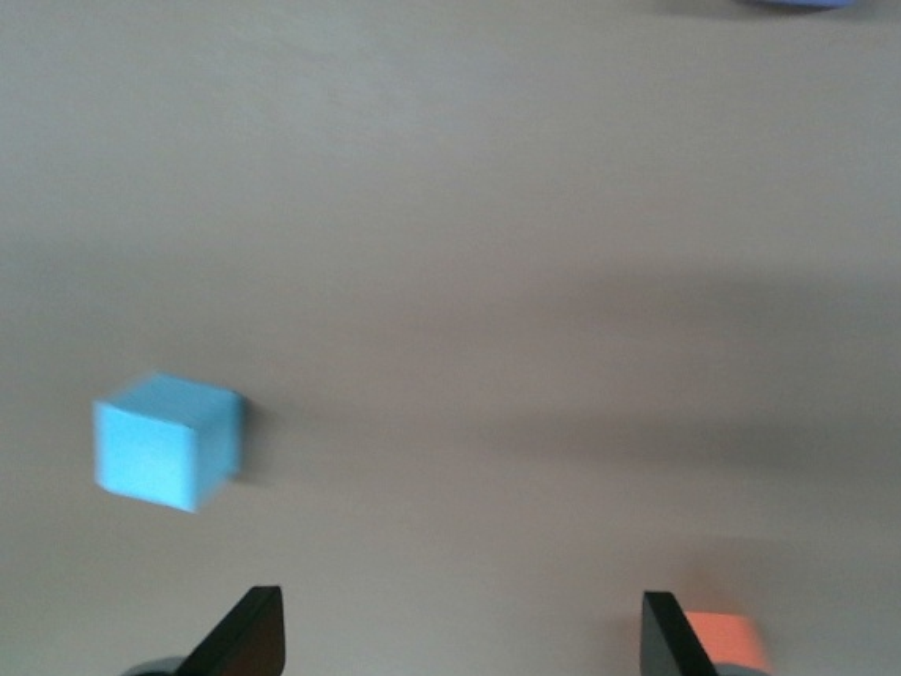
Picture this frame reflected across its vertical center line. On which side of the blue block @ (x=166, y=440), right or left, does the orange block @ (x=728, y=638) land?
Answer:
left
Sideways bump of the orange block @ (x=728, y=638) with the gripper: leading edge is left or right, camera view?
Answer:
right
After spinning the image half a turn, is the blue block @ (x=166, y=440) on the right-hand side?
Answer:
yes
